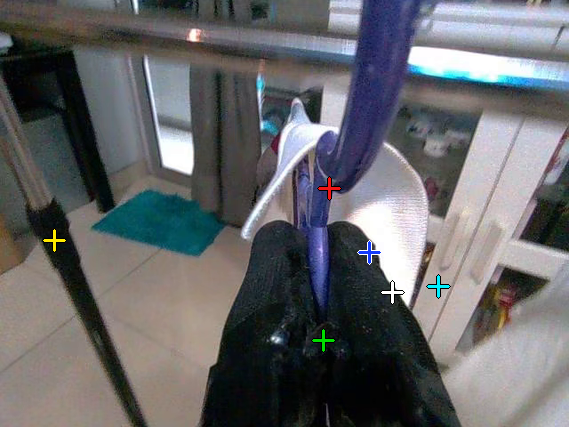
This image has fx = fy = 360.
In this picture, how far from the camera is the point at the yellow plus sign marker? 34.4 centimetres
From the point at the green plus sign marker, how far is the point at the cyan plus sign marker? 79.6 centimetres
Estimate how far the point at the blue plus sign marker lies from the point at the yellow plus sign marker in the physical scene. 35.9 centimetres
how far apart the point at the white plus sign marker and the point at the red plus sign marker 2.5 centimetres
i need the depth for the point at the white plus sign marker 6.8 centimetres
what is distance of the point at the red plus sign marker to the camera 7.7 centimetres
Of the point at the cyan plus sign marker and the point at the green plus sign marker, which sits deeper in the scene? the point at the cyan plus sign marker
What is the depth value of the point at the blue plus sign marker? 8.0 centimetres
